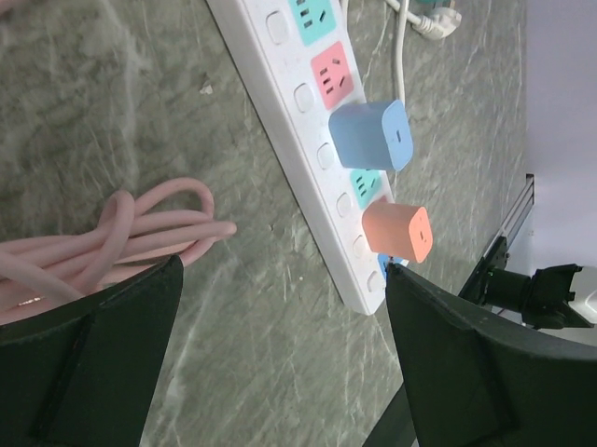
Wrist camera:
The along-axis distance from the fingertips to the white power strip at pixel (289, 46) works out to 13.2 centimeters.
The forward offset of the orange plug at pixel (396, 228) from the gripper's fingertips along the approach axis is 8.9 centimeters.
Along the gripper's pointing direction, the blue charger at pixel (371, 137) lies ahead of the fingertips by 10.6 centimeters.
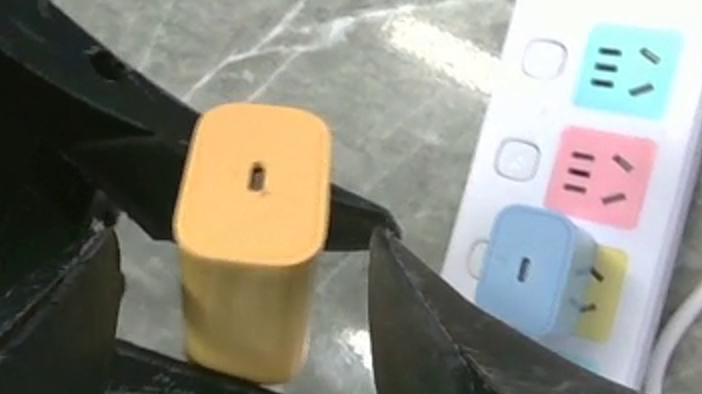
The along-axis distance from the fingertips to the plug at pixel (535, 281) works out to 5.3 centimeters.
